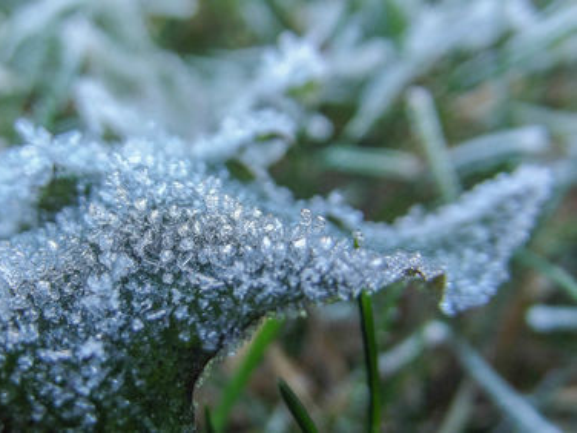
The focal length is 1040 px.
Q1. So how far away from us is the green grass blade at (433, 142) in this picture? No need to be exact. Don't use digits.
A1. ninety-seven millimetres

